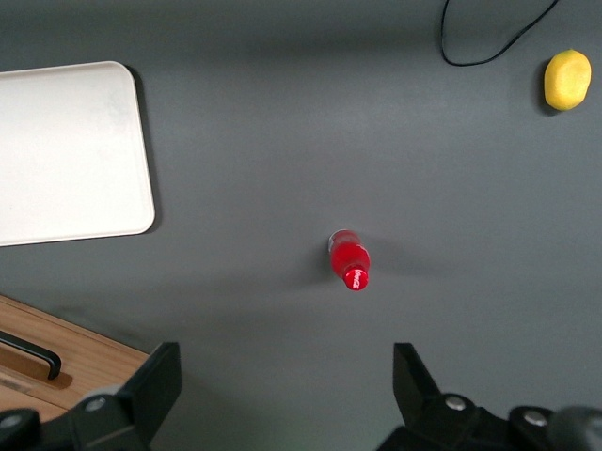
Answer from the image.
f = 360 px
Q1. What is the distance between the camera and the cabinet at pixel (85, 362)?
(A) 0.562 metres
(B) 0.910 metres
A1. A

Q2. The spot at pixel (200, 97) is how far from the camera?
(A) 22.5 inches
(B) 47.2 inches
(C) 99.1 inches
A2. A

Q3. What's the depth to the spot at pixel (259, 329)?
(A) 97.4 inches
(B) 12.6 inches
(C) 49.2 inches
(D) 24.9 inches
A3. D

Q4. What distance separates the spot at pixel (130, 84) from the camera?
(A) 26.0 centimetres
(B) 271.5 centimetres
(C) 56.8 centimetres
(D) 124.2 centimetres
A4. C

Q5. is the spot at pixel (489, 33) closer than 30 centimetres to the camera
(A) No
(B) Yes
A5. A

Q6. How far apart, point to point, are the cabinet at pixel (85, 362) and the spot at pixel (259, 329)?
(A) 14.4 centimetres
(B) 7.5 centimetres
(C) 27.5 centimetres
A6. C

